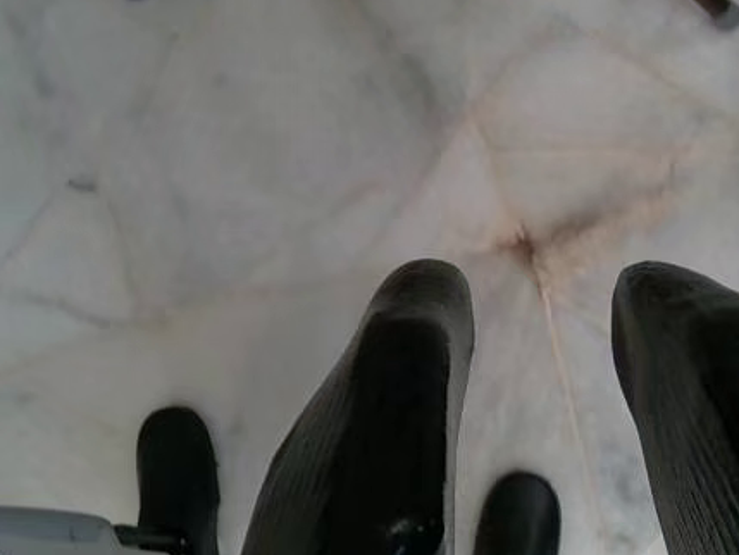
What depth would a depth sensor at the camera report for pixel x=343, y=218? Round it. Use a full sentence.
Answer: The distance from the camera to pixel x=343, y=218 comes out to 0.68 m.
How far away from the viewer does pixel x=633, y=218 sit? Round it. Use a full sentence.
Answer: From the lens, pixel x=633, y=218 is about 0.63 m away.
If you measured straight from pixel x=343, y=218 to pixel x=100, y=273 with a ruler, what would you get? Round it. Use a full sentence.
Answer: The direct distance between pixel x=343, y=218 and pixel x=100, y=273 works out to 0.25 m.
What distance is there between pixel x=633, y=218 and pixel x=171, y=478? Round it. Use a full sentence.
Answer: A string stretched from pixel x=633, y=218 to pixel x=171, y=478 would measure 0.49 m.
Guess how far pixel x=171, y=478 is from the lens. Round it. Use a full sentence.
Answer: The estimated depth of pixel x=171, y=478 from the camera is 0.64 m.
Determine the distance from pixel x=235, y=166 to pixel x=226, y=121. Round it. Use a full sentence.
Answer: The real-world distance between pixel x=235, y=166 and pixel x=226, y=121 is approximately 0.05 m.
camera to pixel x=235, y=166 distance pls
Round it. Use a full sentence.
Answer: Seen from the camera, pixel x=235, y=166 lies at a depth of 0.71 m.
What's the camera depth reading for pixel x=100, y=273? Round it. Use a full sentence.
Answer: Pixel x=100, y=273 is at a depth of 0.72 m.
